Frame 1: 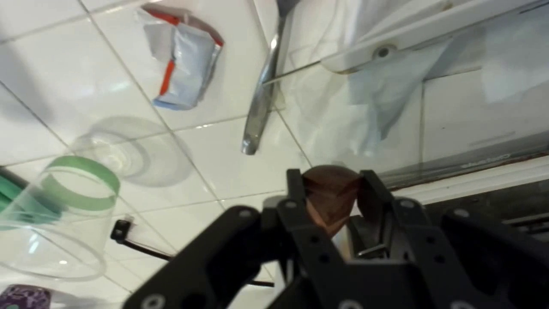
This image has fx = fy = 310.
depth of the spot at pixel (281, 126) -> ~0.281 m
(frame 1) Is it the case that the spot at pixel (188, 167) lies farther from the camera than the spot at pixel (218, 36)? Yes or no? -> Yes
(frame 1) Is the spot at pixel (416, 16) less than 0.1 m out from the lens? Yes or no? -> No
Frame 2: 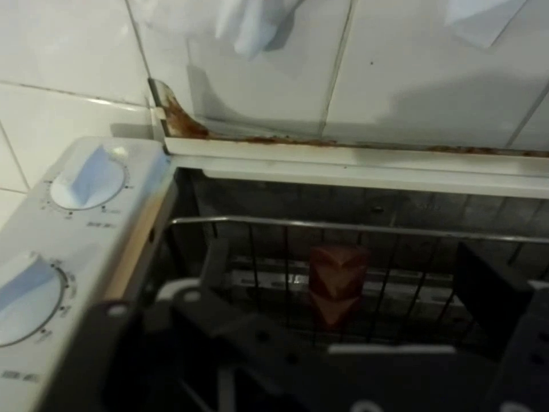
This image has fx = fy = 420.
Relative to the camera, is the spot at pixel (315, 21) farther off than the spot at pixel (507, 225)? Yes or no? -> No
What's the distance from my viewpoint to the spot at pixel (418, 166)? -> ~0.236 m
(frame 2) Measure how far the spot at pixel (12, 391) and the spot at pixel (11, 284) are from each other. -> ~0.041 m
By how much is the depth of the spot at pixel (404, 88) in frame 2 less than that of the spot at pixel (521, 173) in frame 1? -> 0.040 m
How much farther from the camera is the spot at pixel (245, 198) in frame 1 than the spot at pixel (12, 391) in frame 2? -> 0.212 m
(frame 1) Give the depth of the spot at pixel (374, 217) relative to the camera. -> ~0.144 m
